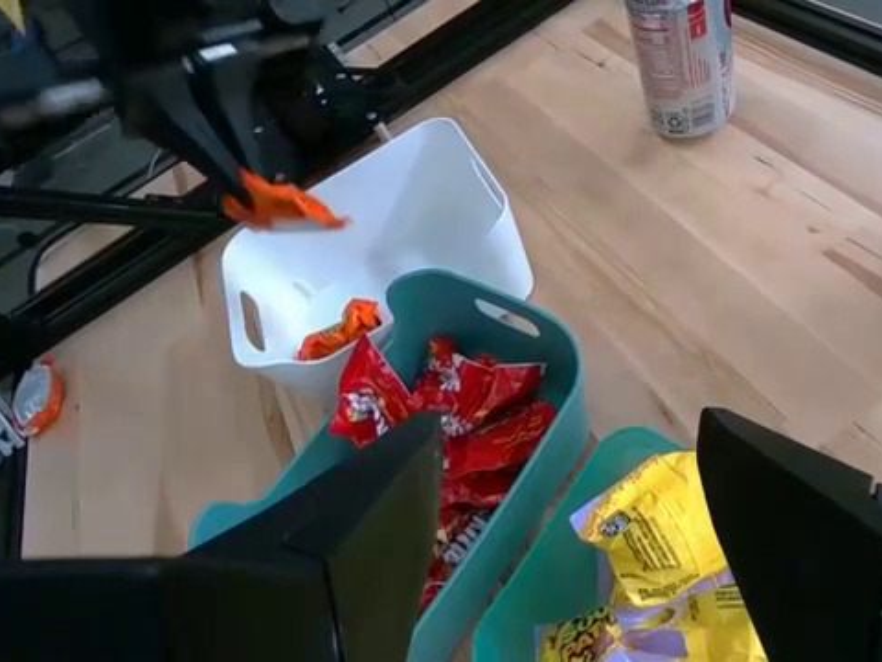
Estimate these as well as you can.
the red packet at [373, 407] left-right offset from the jaws: left by 94 millimeters
the red packet at [373, 407] ahead of fingertips along the approach axis: 204 millimeters
